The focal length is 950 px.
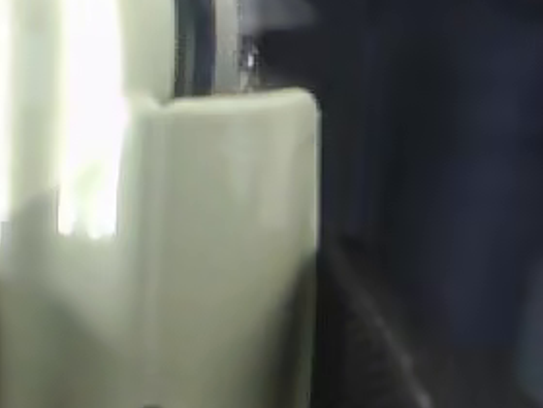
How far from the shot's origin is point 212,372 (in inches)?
4.10

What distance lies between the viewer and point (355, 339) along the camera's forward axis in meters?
0.097

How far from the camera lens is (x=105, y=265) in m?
0.097

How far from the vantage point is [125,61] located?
0.300ft

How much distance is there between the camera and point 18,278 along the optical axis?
0.102 meters

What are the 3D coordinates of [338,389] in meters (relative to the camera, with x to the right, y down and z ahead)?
(0.007, 0.019, 0.103)

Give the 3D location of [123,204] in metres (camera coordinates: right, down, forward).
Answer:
(-0.015, 0.000, 0.095)

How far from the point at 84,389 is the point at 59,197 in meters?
0.020

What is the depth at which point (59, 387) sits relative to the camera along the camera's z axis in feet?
0.338

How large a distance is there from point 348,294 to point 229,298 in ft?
0.040

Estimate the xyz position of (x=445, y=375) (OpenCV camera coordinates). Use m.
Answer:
(0.015, 0.015, 0.088)

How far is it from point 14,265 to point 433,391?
0.045 m

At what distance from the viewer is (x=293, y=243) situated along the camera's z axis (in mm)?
107

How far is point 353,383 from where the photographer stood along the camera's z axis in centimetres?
9.7

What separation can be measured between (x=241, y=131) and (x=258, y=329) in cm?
2.2

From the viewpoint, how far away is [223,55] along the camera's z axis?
0.321 ft
